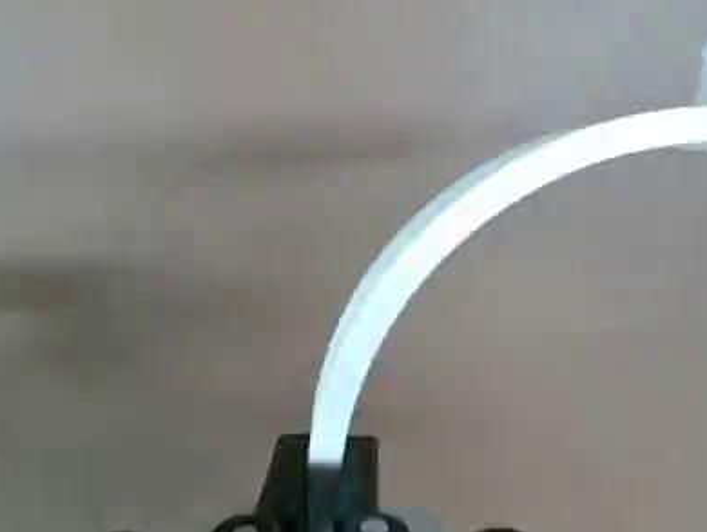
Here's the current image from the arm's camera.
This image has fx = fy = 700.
Operator: Q: distance between the spot at pixel column 11, row 454 and the spot at pixel column 695, row 402?
[A] 46 centimetres [B] 83 centimetres
Robot: A
Operator: How far from the camera would you say the spot at pixel column 367, row 364 is?
[A] 14 centimetres [B] 10 centimetres
Robot: A
Operator: Which one is closer up, the spot at pixel column 11, row 454 or the spot at pixel column 541, row 109?
[A] the spot at pixel column 541, row 109 [B] the spot at pixel column 11, row 454
Robot: A
